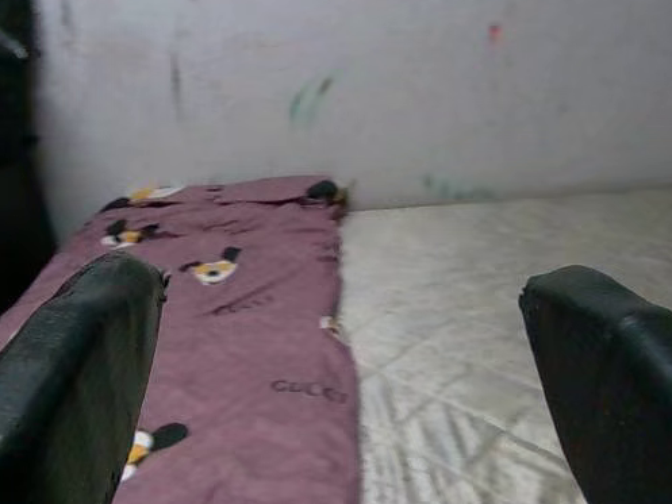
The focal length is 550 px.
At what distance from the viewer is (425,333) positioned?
0.847 meters

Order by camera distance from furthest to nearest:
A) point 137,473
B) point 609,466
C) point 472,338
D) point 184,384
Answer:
1. point 472,338
2. point 184,384
3. point 137,473
4. point 609,466

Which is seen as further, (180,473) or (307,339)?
(307,339)

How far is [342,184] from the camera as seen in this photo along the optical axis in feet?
4.433

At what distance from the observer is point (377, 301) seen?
0.942m

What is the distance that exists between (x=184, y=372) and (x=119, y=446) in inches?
28.12

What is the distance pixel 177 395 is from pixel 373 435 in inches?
10.32

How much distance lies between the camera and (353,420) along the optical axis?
661mm

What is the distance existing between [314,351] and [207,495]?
26.1 cm

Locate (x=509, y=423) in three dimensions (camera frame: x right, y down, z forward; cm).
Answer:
(20.5, 20.4, 66.2)

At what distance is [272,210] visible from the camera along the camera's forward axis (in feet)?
4.014

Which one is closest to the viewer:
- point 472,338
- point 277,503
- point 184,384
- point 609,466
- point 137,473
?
point 609,466

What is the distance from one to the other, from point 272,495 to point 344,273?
54.6 cm

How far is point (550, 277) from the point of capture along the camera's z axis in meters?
0.099

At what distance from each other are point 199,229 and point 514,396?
2.451 ft

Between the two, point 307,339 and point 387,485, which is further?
point 307,339

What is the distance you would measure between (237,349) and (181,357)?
0.082 metres

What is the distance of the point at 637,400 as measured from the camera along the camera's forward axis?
7.2 cm

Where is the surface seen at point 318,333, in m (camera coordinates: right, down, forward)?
(-0.026, 0.120, 0.809)

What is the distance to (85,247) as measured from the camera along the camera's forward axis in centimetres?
115.5

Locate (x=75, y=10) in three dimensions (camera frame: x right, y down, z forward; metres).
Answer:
(-0.580, -0.538, 1.190)

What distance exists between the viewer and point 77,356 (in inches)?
2.52

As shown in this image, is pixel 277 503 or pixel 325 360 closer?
pixel 277 503
